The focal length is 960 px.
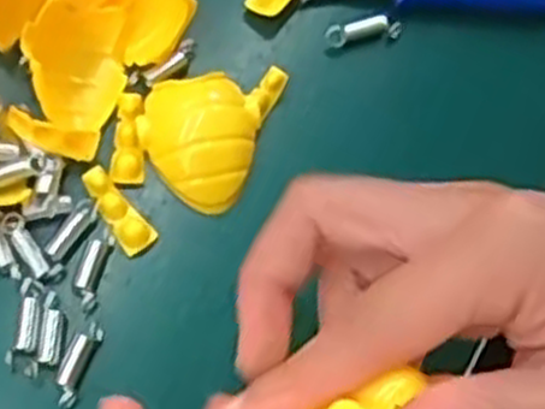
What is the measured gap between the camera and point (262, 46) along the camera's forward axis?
33.2 cm

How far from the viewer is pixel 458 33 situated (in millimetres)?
343

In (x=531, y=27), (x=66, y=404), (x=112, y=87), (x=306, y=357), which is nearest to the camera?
(x=306, y=357)

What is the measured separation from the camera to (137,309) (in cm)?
29.6

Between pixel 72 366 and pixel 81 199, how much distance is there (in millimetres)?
53

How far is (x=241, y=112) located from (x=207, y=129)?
1.3cm

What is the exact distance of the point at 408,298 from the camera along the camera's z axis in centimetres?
21.9

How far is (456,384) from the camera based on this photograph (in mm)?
206

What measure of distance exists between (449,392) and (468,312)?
2.2 centimetres

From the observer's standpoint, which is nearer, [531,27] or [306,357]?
[306,357]

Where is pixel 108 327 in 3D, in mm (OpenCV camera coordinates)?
(-50, 37, 292)

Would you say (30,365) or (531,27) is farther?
(531,27)

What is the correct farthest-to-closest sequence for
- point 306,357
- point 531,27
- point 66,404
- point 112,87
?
point 531,27, point 112,87, point 66,404, point 306,357

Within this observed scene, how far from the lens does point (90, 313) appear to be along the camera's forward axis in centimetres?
29.1

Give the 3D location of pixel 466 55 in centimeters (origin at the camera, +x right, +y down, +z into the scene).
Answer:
(7.0, -5.4, 34.7)

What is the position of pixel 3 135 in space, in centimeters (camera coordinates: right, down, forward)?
(-8.6, -2.2, 29.8)

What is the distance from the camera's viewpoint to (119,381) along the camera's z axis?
287 millimetres

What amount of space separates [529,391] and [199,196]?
5.06 inches

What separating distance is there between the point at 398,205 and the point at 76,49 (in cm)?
13.3

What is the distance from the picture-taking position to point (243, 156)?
0.31 m

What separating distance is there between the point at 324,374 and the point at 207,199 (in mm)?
98

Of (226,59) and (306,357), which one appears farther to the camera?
(226,59)

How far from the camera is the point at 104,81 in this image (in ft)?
1.03
